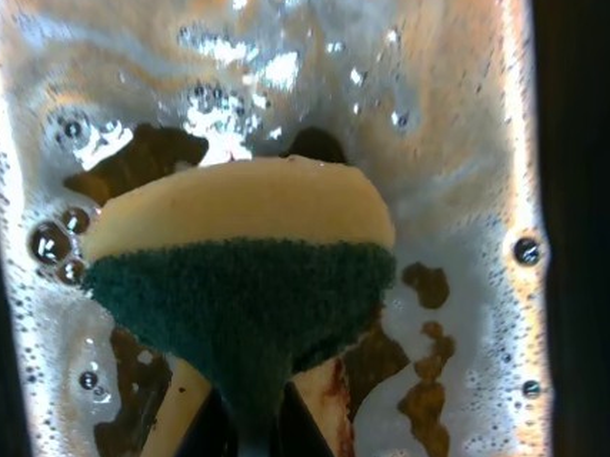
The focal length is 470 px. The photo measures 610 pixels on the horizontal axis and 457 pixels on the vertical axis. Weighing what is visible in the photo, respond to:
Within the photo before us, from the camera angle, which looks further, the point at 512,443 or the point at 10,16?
the point at 512,443

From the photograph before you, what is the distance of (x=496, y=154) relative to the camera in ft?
0.534

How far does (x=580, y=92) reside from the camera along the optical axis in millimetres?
167

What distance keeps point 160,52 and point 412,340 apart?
5.03 inches

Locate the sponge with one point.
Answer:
(242,273)

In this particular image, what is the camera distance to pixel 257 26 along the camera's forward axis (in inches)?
5.83

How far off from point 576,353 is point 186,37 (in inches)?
6.74

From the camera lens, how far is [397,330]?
0.163m

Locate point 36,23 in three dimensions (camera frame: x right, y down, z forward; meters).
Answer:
(-0.085, -0.065, 0.137)

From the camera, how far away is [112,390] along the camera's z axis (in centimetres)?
15.0

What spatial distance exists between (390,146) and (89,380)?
0.421ft

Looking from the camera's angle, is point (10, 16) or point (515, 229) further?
point (515, 229)

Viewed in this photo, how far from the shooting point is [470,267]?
165mm

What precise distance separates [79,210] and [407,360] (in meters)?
0.122

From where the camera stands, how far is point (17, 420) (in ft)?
0.482

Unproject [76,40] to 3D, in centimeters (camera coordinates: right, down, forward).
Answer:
(-7.3, -6.0, 14.0)

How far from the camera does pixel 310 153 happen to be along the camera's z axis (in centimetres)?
15.4
